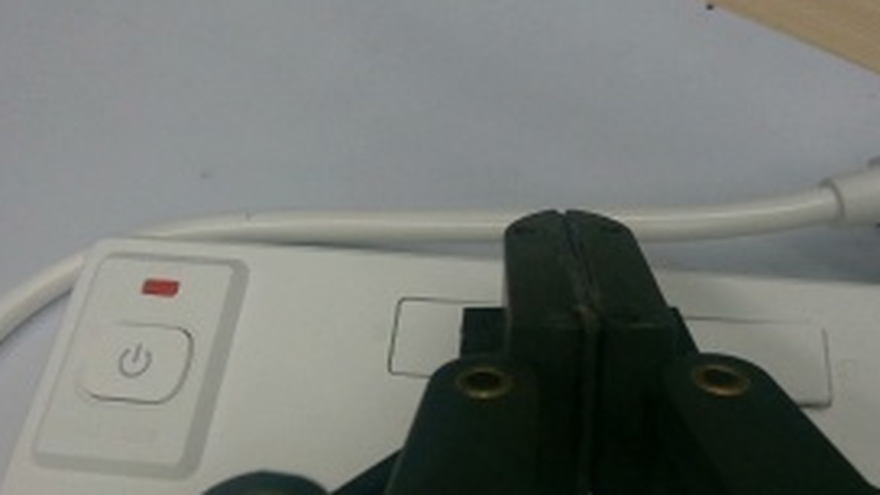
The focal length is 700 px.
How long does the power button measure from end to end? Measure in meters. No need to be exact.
0.02 metres
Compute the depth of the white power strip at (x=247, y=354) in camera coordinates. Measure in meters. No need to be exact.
0.12 metres
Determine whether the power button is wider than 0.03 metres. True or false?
false
